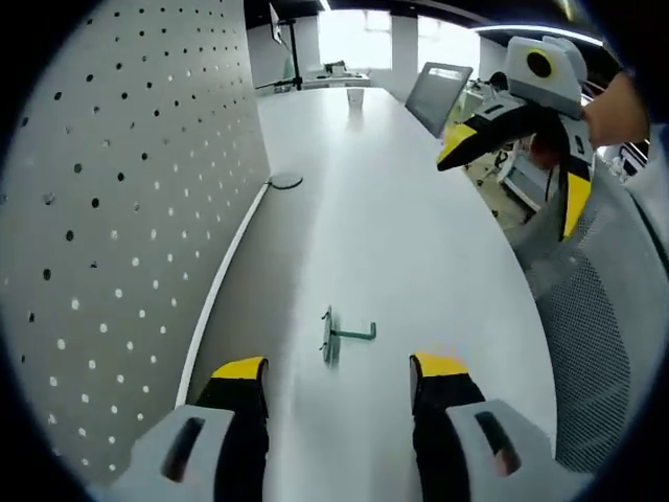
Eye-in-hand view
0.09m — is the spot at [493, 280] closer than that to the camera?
No
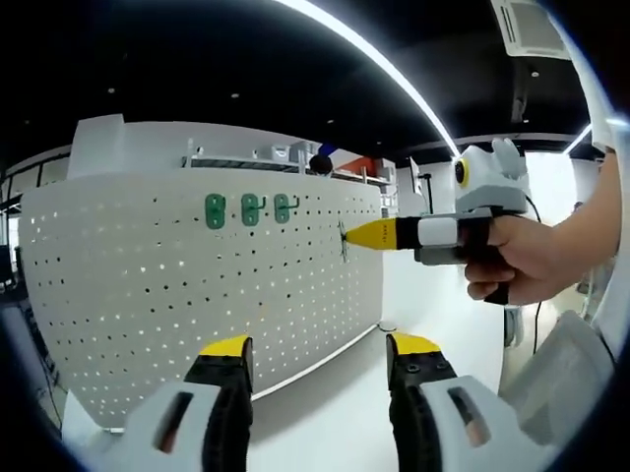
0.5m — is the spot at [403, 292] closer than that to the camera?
No
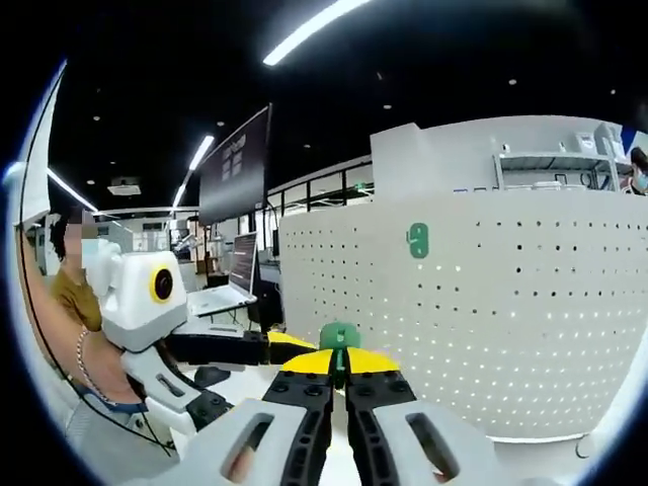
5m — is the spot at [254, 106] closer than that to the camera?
Yes
